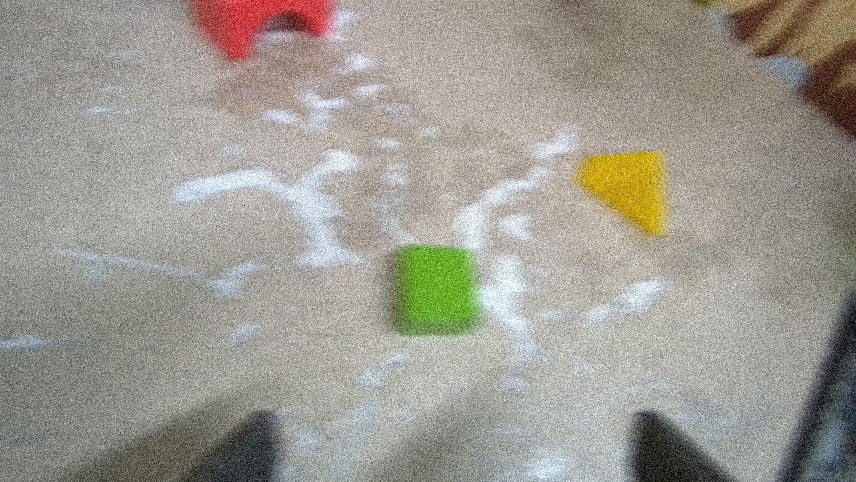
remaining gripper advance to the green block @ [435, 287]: 6.0 centimetres
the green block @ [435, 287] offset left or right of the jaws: Left by 0.6 centimetres
